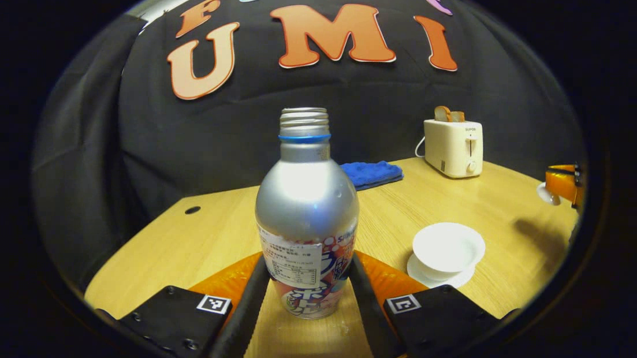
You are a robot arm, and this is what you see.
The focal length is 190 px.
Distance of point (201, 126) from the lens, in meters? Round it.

The depth is 0.47 meters.

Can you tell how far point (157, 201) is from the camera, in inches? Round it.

21 inches or so.

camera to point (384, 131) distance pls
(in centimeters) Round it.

Its depth is about 56 centimeters.

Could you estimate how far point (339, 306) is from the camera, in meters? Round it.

0.14 meters, roughly.

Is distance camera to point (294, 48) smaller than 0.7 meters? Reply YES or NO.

YES

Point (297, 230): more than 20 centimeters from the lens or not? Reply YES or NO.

NO

